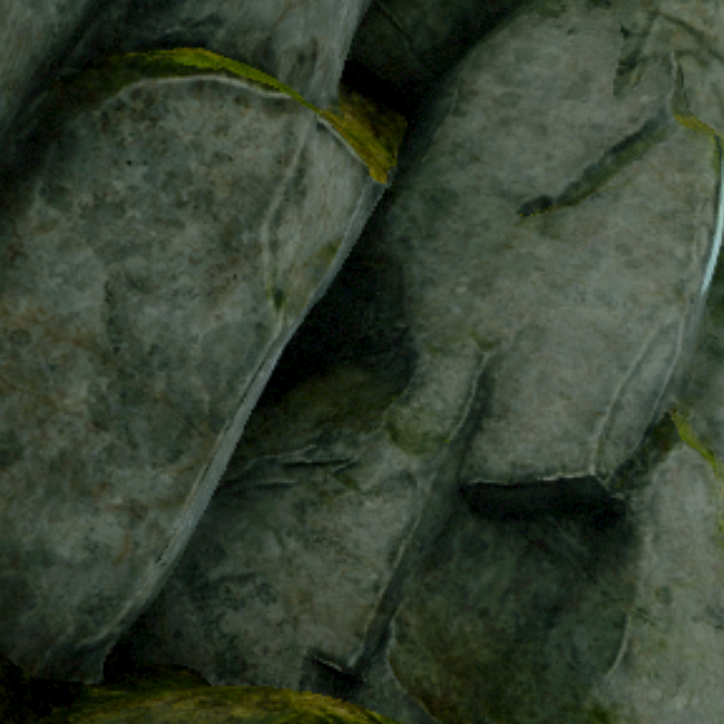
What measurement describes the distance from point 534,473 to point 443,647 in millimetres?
1363

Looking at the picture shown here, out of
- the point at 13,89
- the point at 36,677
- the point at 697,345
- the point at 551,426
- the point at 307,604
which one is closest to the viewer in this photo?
the point at 13,89

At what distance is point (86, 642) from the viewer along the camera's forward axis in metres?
4.29

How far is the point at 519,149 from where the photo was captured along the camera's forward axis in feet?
22.4

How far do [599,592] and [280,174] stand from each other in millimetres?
3585

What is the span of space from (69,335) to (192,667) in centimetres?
272

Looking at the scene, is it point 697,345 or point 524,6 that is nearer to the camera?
point 697,345

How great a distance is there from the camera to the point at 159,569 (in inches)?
175

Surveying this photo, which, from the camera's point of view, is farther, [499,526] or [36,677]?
[499,526]

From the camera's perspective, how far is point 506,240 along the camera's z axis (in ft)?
21.1

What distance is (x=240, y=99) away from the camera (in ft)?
14.3

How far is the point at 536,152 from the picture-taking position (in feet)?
22.3

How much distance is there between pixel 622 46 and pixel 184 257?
15.2ft

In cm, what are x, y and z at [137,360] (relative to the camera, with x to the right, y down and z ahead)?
(-122, -1, 417)

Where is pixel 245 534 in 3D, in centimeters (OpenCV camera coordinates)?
(-87, 124, 576)

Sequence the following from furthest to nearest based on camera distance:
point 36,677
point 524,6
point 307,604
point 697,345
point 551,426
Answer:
point 524,6 → point 697,345 → point 551,426 → point 307,604 → point 36,677

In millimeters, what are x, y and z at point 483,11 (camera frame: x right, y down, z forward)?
(1170, -3522, 8210)

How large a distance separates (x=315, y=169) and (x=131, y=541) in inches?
93.6

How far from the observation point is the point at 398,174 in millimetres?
7245

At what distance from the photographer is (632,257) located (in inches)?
243

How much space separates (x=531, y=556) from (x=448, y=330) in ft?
5.75

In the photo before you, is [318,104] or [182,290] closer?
[182,290]

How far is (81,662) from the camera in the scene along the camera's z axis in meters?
4.35
